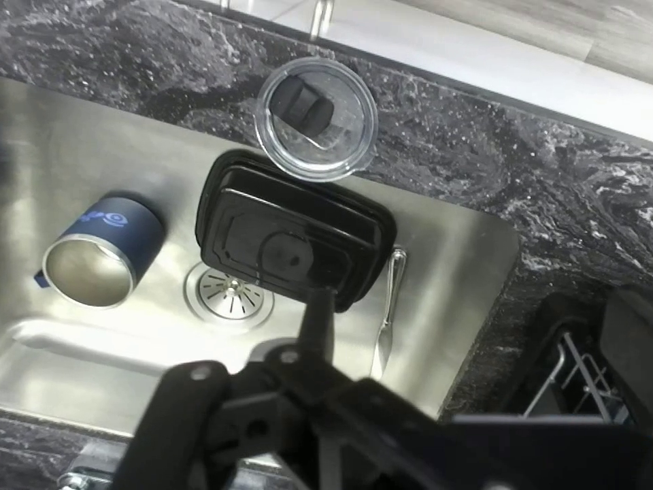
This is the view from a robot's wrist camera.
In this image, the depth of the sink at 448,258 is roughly 24.1 inches.
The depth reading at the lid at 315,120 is 14.9 inches.
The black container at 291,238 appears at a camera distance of 21.8 inches.
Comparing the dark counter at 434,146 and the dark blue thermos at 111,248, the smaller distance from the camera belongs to the dark counter.
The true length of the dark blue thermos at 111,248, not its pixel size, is 5.0 inches.
